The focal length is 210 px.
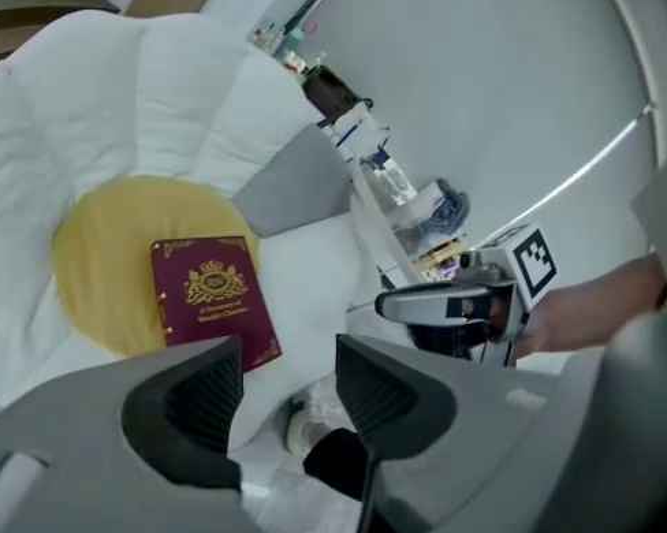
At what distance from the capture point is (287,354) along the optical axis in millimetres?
371

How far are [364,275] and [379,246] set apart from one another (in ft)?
0.302

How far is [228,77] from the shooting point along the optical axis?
0.310 meters

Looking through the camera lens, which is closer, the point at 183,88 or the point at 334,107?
the point at 183,88

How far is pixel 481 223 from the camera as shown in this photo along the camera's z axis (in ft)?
4.052

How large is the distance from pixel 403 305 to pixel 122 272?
37.4cm

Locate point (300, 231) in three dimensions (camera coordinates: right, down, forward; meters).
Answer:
(-0.081, -0.085, 0.494)

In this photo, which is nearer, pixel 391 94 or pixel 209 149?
pixel 209 149

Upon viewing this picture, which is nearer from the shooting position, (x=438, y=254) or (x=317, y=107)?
(x=317, y=107)

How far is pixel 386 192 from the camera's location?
993 mm

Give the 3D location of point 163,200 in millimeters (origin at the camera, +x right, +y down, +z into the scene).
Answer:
(-324, -121, 301)

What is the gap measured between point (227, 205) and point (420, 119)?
1094 mm

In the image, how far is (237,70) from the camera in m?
0.314

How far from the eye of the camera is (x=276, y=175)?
1.552 feet

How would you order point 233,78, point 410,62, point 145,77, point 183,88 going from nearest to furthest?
1. point 145,77
2. point 183,88
3. point 233,78
4. point 410,62

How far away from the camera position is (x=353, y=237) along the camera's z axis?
54.5 cm

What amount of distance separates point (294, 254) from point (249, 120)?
0.343 metres

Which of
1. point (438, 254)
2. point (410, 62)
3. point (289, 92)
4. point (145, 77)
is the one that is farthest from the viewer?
point (438, 254)

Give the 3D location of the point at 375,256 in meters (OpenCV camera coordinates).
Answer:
(0.110, -0.026, 0.547)

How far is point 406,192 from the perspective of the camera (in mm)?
1166

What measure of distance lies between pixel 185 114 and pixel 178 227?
0.826 feet

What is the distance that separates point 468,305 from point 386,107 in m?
1.156

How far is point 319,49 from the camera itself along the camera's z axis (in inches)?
29.57
